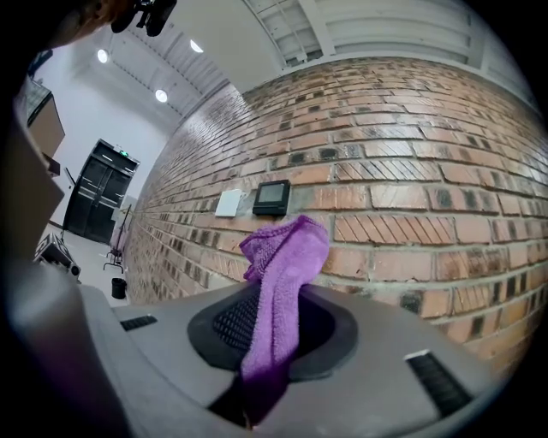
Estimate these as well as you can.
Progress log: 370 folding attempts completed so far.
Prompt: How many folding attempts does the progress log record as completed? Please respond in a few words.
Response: 370 folding attempts

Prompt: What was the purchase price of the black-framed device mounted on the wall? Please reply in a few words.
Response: The photo cannot show that.

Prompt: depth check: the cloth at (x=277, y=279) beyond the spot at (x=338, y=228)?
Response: Nope.

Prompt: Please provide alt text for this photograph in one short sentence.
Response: A purple cloth is held upright by a gripper in front of a brick wall.

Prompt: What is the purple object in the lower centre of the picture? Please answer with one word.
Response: Cloth

